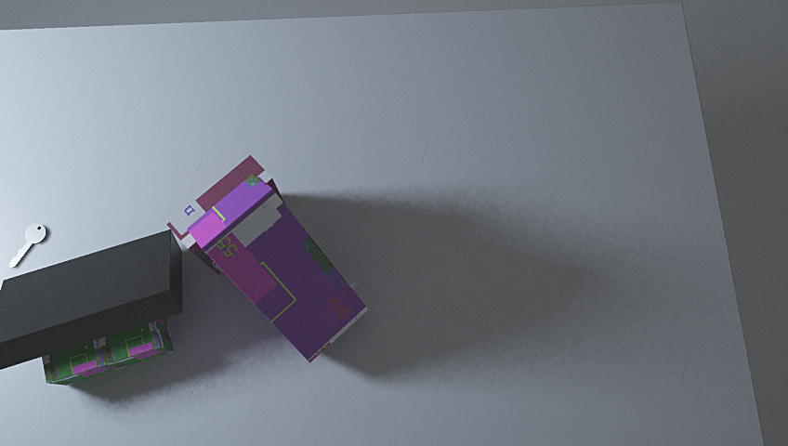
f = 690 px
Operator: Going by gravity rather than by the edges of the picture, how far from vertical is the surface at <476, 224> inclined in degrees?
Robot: 90
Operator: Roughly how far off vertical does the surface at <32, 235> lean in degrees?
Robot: 90
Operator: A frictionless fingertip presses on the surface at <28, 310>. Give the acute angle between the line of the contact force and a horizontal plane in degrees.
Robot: 54
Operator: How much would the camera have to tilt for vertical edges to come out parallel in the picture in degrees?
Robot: 74
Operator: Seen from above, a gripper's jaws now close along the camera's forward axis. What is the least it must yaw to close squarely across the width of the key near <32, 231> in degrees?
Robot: 50
